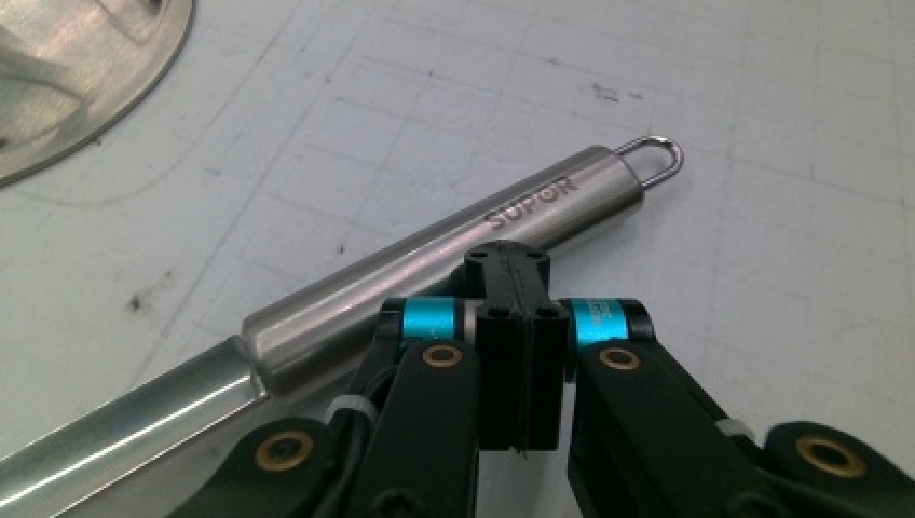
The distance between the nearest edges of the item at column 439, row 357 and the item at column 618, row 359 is 0.023 meters.
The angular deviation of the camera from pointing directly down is 26°.
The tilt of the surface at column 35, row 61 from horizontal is 5°.
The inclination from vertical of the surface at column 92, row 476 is 55°.
